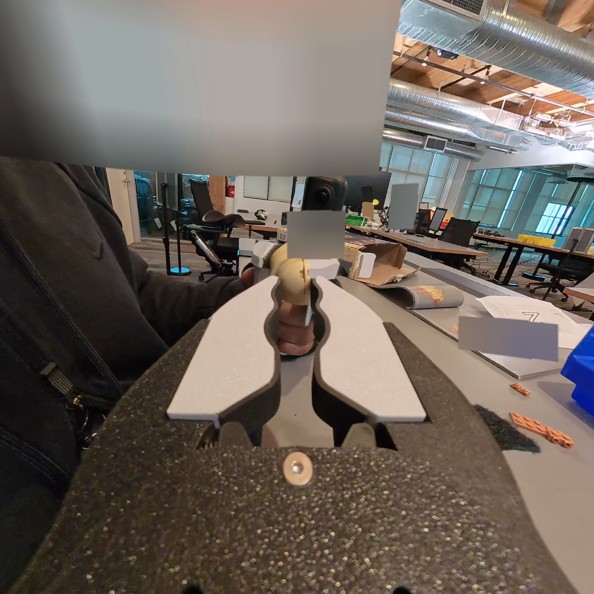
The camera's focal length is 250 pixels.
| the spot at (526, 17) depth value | 8 ft |
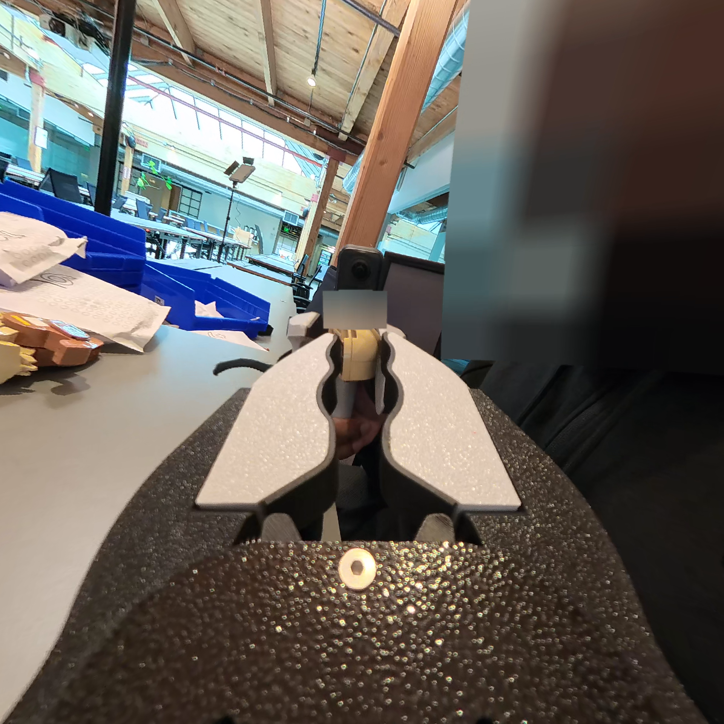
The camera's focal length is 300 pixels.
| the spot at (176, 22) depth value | 13 ft |
